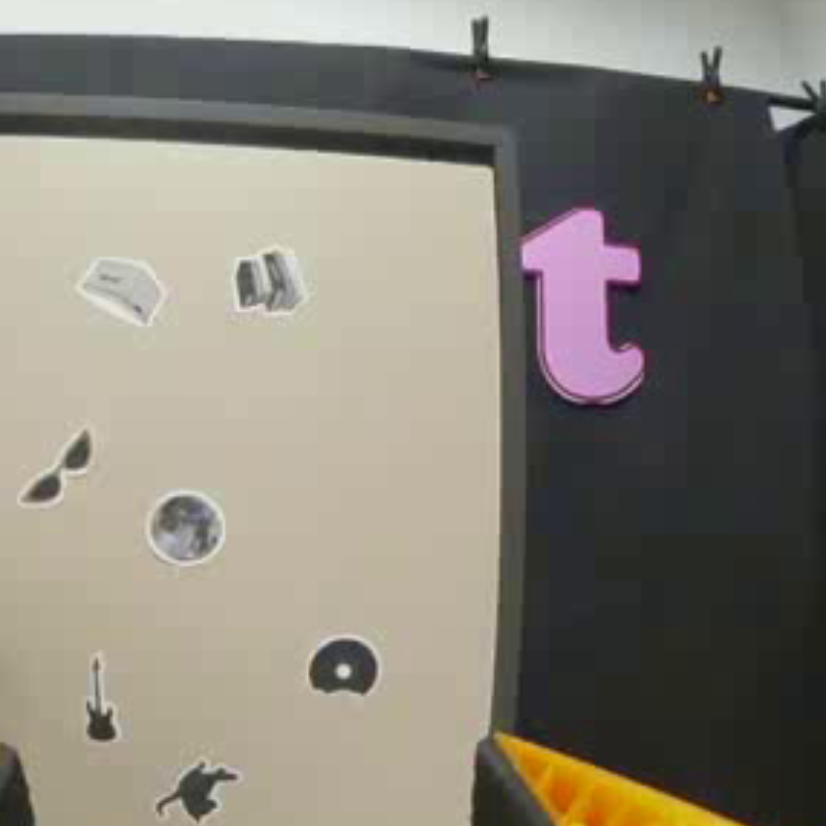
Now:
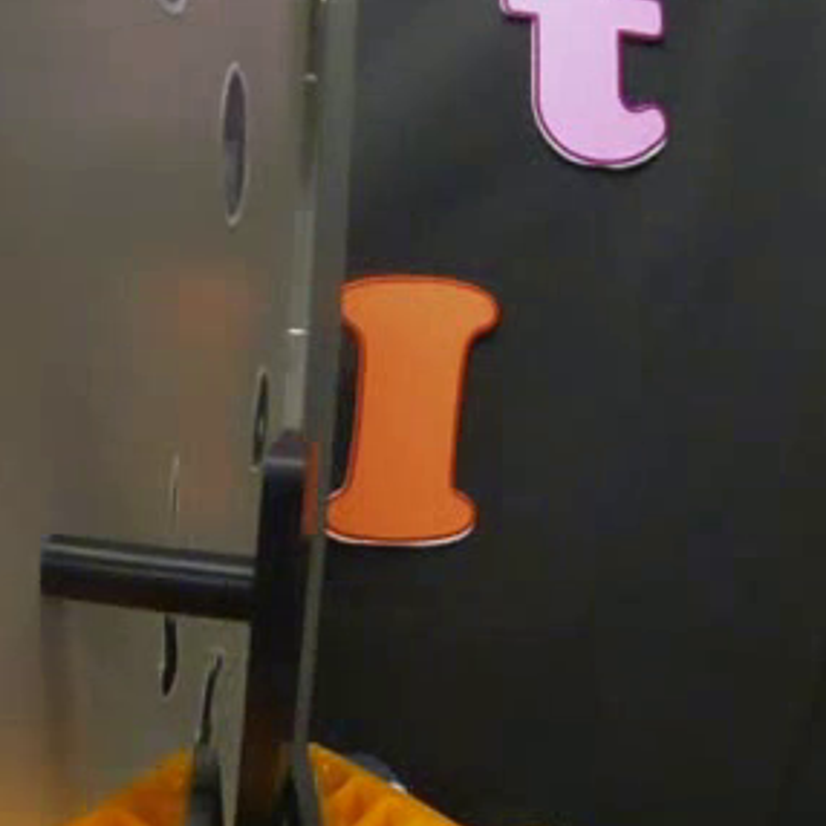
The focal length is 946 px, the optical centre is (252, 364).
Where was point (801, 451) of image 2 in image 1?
[764, 623]
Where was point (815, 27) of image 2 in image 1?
[765, 257]
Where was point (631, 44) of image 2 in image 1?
[615, 291]
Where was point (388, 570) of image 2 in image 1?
hidden
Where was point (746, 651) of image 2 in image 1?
[730, 790]
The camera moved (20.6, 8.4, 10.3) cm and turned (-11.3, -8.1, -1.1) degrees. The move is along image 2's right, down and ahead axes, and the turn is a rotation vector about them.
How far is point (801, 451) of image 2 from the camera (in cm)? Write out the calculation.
Same point in image 1: (764, 623)
Lens distortion: too large to triangulate
Depth by eye: about 90.9 cm
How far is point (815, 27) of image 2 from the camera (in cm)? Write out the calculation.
Same point in image 1: (765, 257)
Lens distortion: too large to triangulate
Depth by eye: about 90.5 cm
